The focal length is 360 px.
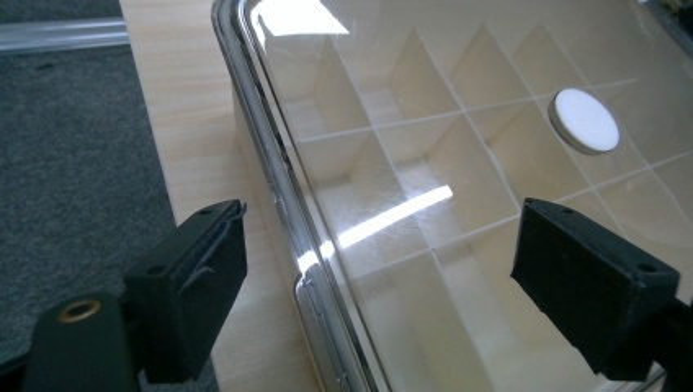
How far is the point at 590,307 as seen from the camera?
0.233 ft

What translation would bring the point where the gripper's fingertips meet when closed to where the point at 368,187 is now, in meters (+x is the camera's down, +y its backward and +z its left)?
(-0.012, -0.077, -0.002)

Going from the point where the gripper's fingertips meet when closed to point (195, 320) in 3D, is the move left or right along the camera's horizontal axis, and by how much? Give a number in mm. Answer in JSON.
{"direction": "left", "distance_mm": 39}

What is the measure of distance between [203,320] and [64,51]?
1134 millimetres

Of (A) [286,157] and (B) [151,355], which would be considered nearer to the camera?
(B) [151,355]

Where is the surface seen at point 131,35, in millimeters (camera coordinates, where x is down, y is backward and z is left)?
(-99, -215, 132)

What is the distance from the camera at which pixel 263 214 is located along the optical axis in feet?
0.614

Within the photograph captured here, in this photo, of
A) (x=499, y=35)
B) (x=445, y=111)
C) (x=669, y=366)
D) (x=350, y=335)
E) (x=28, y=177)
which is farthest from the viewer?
(x=28, y=177)

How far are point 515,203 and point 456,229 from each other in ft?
0.149

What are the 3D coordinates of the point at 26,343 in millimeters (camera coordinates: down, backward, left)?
(270, -646, 586)

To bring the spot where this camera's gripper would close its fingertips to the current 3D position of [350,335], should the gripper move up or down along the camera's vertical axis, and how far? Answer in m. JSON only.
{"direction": "down", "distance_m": 0.031}

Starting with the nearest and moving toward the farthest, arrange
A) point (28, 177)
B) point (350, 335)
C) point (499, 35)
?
point (350, 335), point (499, 35), point (28, 177)

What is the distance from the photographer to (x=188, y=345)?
0.066 m

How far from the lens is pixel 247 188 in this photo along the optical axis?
0.195m

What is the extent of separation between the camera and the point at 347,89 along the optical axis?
0.186 metres

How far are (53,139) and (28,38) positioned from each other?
0.280 metres

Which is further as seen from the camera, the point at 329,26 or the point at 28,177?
the point at 28,177

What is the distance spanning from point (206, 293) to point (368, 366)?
0.049m

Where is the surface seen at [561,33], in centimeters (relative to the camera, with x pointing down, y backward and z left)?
(-12.1, -26.2, -16.0)

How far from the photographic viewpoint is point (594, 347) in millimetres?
70

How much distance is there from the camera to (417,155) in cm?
22.7

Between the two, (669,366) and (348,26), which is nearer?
(669,366)

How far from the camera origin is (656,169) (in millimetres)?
229

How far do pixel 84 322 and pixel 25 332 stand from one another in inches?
33.17

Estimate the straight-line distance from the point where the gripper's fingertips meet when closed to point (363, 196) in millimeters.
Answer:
86

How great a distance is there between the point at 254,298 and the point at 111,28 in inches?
42.01

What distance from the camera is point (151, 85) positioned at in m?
0.204
